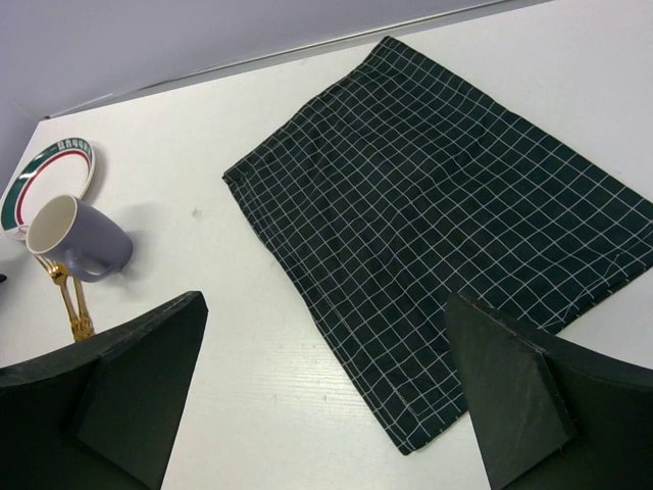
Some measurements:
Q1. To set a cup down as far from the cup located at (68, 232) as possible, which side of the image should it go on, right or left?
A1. Right

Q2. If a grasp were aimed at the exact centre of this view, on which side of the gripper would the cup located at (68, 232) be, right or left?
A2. Left

